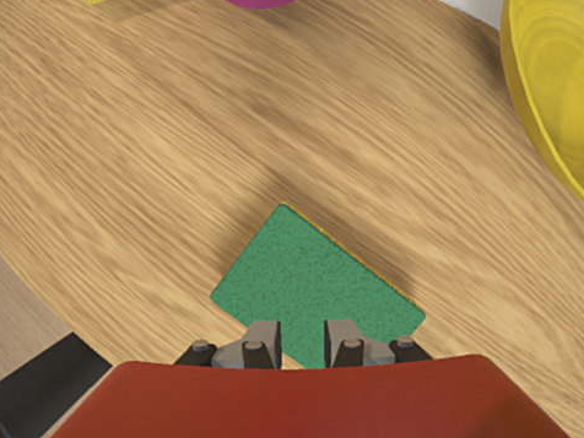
Query: Is the sponge near [311, 287] or is point [533, 113] the farther one from the camera?
Result: The sponge near [311, 287]
Query: Checking: how far is point [217, 314] from my camera right now?
Result: Roughly 220 mm
Query: In this picture, how far from the camera is point [560, 117]?
Result: Roughly 186 mm
Query: Estimate depth: point [405, 156].
Result: Roughly 202 mm
